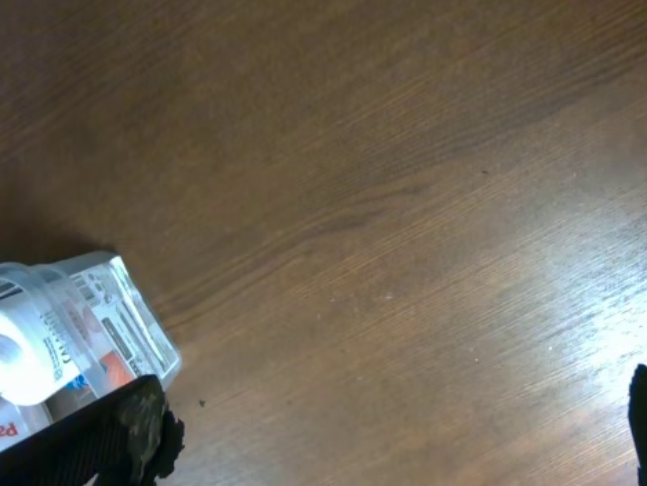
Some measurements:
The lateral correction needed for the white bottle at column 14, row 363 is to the left.
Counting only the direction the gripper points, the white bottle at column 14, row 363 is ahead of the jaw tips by 12.0 cm.
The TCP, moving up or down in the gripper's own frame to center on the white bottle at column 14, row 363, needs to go 9.4 cm down.
